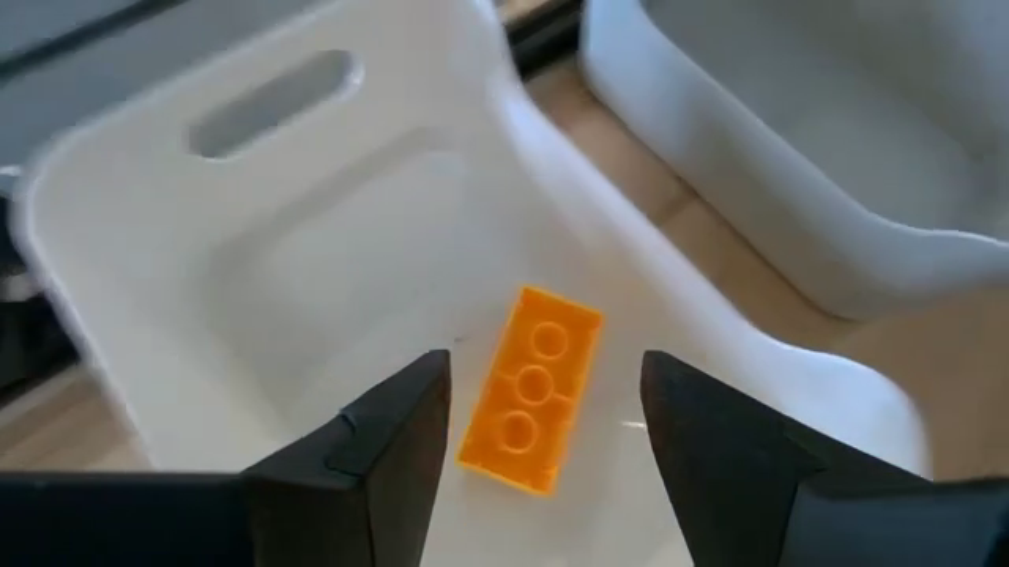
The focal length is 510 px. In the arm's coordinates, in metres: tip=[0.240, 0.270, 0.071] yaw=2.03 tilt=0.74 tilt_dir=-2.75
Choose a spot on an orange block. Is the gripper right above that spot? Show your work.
Orange block: pixel (533, 389)
Spot straight below the gripper: (527, 419)
Gap right in the image ≈ 0.001 m
Gap up in the image ≈ 0.009 m
Image right, in the arm's axes = (cos(yaw), sin(yaw)) = (cos(2.03), sin(2.03)) = (-0.443, 0.896)
Image up, in the arm's axes = (-sin(yaw), cos(yaw)) = (-0.896, -0.443)
Move = gap right · image right + gap up · image up = 0.001 · (-0.443, 0.896) + 0.009 · (-0.896, -0.443) = (-0.009, -0.003) m
Goal = tip + move = (0.240, 0.270) + (-0.009, -0.003) = (0.231, 0.267) m
Length of the move = √((-0.009)² + (-0.003)²) = 0.009 m
Lined up (within 0.02 m)? 0.009 < 0.02, so yes
